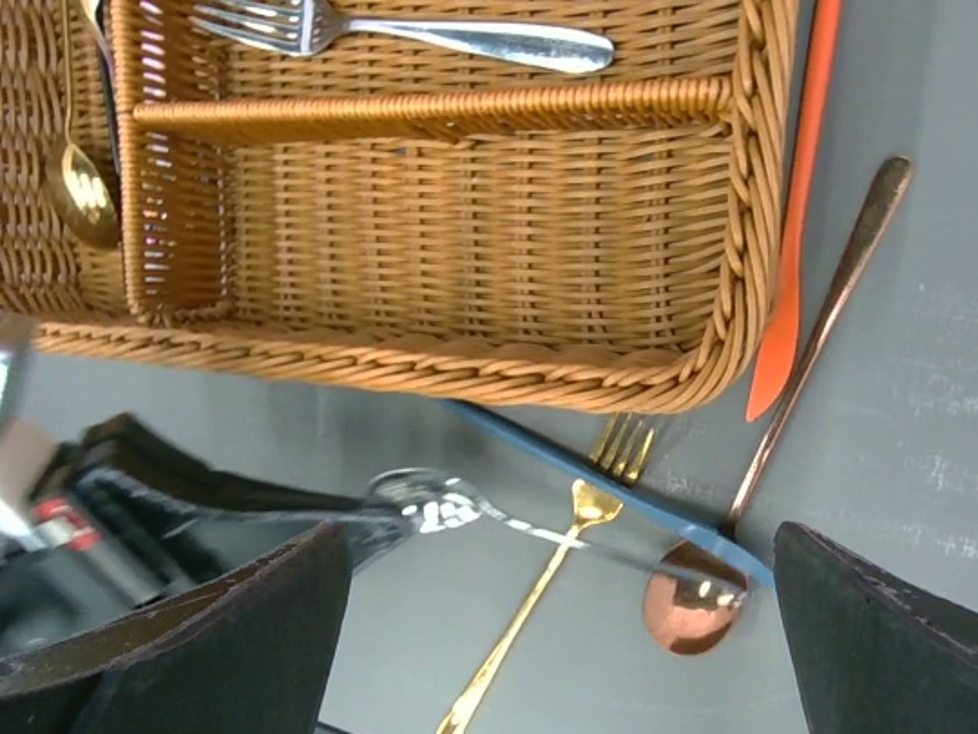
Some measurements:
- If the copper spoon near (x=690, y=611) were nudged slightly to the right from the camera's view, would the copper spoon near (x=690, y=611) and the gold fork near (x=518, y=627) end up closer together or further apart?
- further apart
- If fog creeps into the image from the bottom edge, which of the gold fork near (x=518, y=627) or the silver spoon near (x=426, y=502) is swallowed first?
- the gold fork
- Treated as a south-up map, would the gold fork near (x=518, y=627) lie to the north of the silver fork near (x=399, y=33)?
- yes
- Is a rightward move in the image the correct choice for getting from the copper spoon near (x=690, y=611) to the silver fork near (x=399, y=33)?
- no
